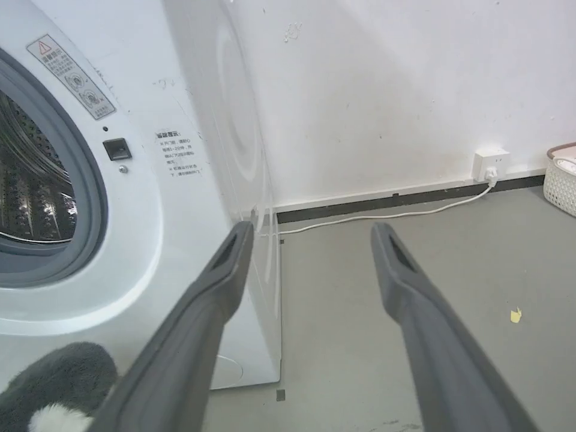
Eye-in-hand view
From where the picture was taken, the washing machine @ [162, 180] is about 30.9cm away.
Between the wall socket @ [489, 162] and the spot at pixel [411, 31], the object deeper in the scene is the wall socket @ [489, 162].
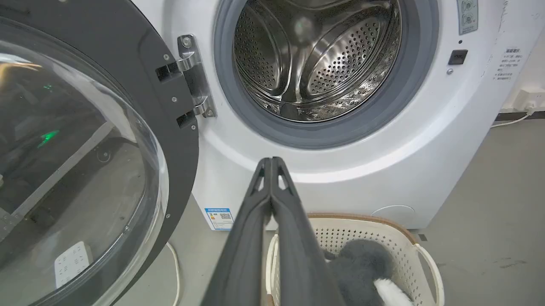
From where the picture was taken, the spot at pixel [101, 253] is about 28.3cm away.
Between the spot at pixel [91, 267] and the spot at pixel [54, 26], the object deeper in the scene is the spot at pixel [91, 267].
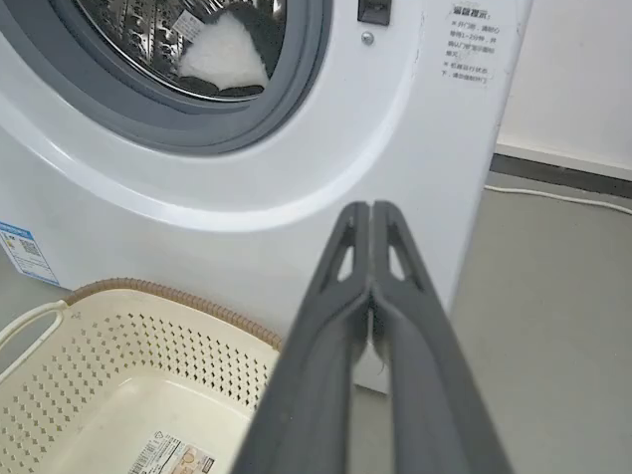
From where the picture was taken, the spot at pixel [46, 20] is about 47.3cm away.
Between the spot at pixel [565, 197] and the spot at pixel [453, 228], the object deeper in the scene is the spot at pixel [565, 197].
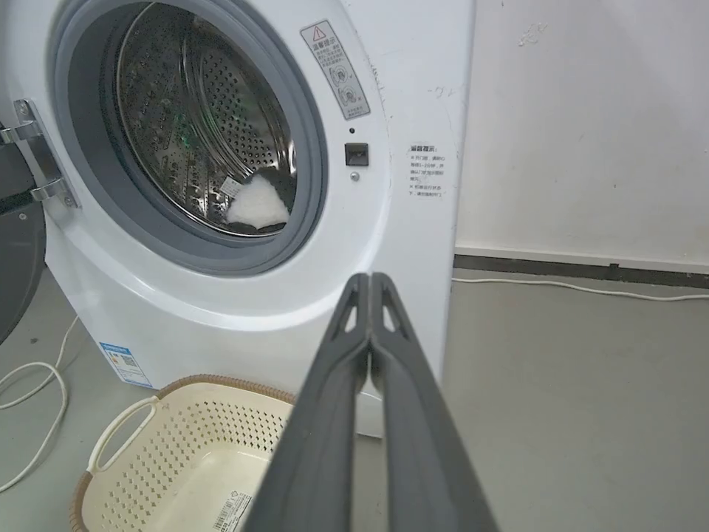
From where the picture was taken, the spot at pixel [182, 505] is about 54.1cm away.
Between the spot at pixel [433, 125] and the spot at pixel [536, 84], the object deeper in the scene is the spot at pixel [536, 84].
